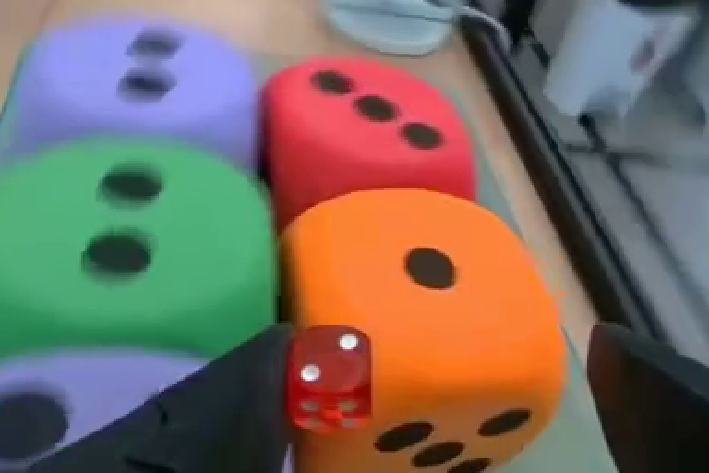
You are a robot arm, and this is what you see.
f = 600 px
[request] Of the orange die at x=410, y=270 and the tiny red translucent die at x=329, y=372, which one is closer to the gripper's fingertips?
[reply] the tiny red translucent die
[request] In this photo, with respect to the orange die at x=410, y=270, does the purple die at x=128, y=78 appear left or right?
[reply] left
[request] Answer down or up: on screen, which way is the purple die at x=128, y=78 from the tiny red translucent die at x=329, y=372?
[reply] up
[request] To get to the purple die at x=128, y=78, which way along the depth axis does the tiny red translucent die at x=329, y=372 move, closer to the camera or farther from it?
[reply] farther
